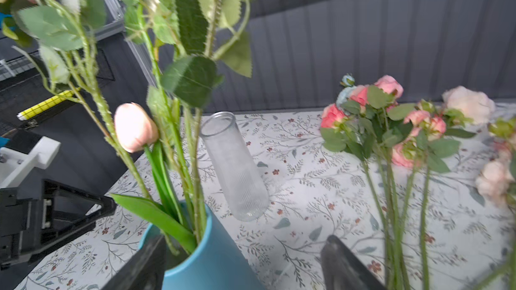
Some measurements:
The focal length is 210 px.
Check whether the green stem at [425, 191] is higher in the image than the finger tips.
yes
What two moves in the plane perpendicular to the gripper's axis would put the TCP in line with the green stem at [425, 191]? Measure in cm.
right: 31; down: 17
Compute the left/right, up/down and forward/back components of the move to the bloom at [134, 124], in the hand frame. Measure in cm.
left: 10; up: 0; forward: 11
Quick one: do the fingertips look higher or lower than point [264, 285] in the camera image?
higher
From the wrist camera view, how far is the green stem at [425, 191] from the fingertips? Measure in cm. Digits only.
42
